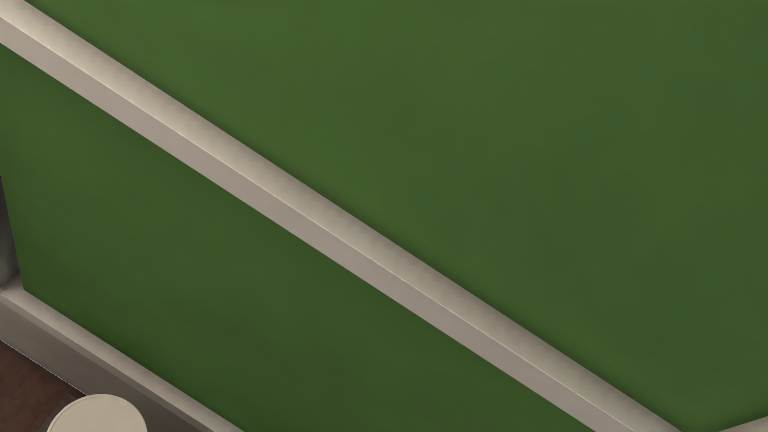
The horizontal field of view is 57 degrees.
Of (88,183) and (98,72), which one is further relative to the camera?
(88,183)

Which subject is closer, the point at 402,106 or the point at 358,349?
the point at 402,106

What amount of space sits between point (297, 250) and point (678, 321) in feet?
1.529

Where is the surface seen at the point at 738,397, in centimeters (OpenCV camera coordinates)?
(36.7, 18.8, 73.4)

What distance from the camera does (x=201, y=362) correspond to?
140.2 centimetres

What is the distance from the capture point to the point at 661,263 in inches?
25.48

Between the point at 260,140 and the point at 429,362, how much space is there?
398mm

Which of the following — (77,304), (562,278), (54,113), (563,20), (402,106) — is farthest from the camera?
(77,304)

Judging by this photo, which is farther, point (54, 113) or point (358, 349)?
point (358, 349)

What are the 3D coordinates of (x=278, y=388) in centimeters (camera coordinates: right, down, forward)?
(-19.5, 31.9, 131.3)

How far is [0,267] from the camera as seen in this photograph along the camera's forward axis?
1513mm

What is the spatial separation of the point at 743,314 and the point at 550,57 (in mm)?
308

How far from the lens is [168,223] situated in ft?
3.397

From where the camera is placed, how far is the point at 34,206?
1.218m

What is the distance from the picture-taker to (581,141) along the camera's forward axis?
1.932 ft

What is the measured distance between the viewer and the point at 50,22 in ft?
2.623

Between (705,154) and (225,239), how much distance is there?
653mm

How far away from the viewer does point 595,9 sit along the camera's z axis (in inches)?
19.70

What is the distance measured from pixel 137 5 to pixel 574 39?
445mm

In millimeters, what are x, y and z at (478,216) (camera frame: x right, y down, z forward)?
(95, 1, 715)

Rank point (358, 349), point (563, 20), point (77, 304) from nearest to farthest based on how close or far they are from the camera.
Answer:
1. point (563, 20)
2. point (358, 349)
3. point (77, 304)

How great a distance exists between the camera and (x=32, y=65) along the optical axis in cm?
89.3

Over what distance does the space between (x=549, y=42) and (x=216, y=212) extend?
0.555 m
